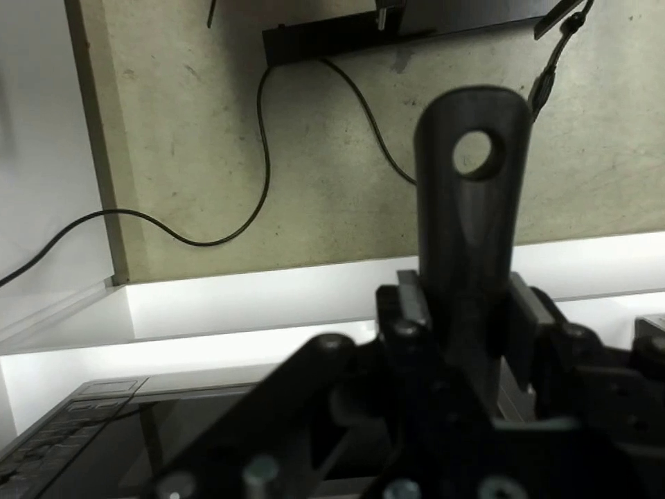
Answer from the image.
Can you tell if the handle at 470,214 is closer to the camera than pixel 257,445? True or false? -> false
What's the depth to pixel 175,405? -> 24 in
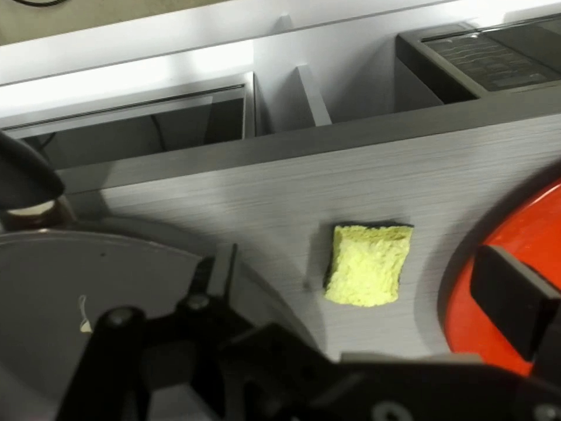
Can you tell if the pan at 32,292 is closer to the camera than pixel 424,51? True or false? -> true
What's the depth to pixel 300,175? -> 11 in
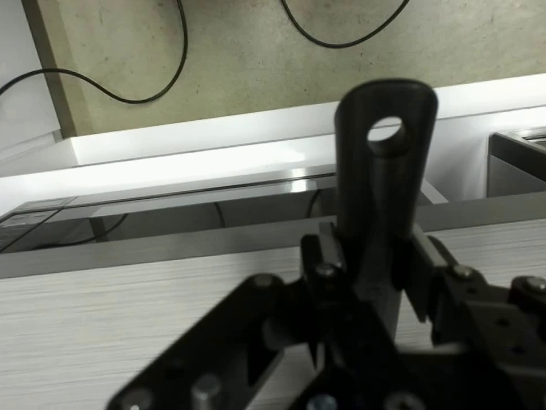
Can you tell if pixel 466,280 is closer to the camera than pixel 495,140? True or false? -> true
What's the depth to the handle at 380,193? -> 5 in
